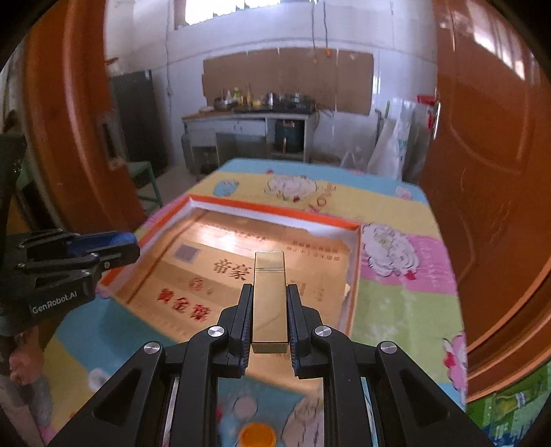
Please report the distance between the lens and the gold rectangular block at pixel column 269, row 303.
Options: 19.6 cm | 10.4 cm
10.4 cm

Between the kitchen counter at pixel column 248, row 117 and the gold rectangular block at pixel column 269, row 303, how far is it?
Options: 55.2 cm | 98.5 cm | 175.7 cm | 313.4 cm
175.7 cm

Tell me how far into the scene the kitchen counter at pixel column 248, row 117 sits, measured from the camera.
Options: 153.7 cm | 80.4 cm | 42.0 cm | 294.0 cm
153.7 cm

